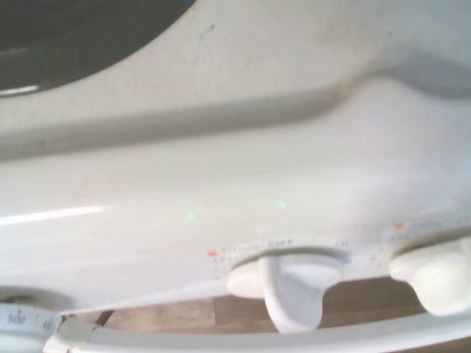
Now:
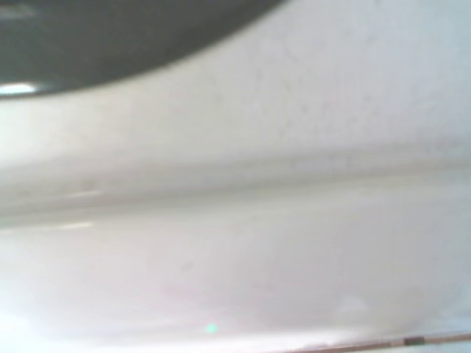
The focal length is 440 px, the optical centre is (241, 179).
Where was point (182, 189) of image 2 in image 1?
[92, 143]
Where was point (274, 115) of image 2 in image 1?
[144, 104]
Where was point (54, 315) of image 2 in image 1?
[22, 210]
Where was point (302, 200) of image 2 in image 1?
[151, 145]
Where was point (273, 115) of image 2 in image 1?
[144, 104]
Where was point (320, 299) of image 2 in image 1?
[165, 199]
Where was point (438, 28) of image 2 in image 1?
[229, 55]
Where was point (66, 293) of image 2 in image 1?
[28, 197]
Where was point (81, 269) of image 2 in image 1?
[35, 183]
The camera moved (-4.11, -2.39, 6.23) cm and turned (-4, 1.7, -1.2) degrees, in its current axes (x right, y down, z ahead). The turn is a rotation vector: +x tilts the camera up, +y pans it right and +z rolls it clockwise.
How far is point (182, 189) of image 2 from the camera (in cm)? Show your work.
Same point in image 1: (92, 143)
Lens distortion: small
Corrected for the turn = (92, 143) rotated by (4, -1.7, 1.2) degrees = (77, 108)
Parallax in x = 77 - 182 = -105 px
Pixels from centre = 77 - 241 = -164 px
Depth = (focal length · move right - pixels from centre · move ahead) / parallax = (440 · (-4.11) - (-164) · 6.23) / (-105) = (-1808.4 - (-1021.72)) / (-105) = -786.68 / (-105) = 7.5 cm
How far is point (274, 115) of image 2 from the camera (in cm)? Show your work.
Same point in image 1: (144, 104)
Lens distortion: small
Corrected for the turn = (144, 104) rotated by (4, -1.7, 1.2) degrees = (131, 69)
Parallax in x = 131 - 274 = -143 px
Pixels from centre = 131 - 241 = -110 px
Depth = (focal length · move right - pixels from centre · move ahead) / parallax = (440 · (-4.11) - (-110) · 6.23) / (-143) = (-1808.4 - (-685.3)) / (-143) = -1123.1 / (-143) = 7.9 cm
